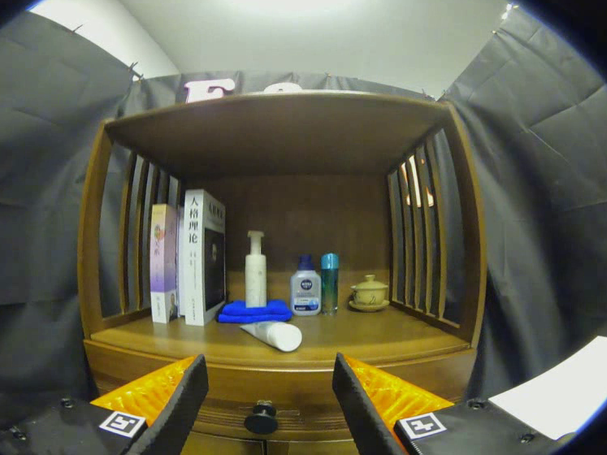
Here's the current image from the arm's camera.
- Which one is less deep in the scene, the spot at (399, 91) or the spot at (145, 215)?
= spot at (145, 215)
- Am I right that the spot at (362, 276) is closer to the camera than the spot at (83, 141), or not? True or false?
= true
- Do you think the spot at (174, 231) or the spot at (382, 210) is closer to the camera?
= spot at (174, 231)
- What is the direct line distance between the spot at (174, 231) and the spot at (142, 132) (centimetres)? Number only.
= 22.2
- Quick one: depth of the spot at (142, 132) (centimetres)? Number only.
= 37.6
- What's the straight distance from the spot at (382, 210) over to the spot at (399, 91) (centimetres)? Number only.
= 183.2
